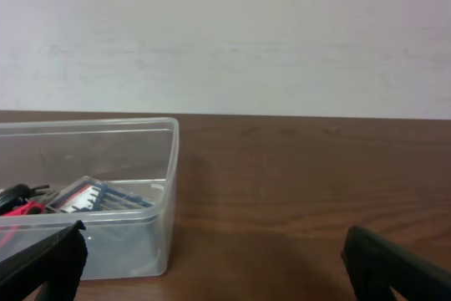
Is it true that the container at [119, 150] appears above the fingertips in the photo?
yes
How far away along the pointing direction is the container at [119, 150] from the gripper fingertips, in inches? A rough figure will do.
11 inches
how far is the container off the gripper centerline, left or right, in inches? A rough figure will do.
left 5 inches
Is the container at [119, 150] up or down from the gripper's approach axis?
down
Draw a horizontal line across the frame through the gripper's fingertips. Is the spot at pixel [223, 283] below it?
yes
